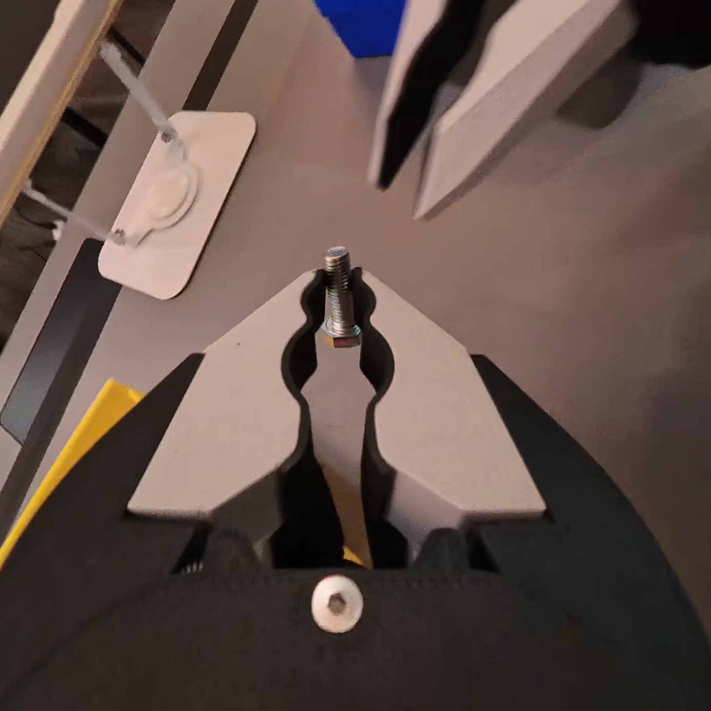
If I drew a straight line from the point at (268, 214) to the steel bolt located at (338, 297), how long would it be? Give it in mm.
287 mm

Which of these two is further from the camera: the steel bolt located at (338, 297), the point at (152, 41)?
the point at (152, 41)

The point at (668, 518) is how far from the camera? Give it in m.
0.230 m

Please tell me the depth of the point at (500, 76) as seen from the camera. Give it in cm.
9.5 cm

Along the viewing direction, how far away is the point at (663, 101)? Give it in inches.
10.5 in

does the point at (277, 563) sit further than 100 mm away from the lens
yes

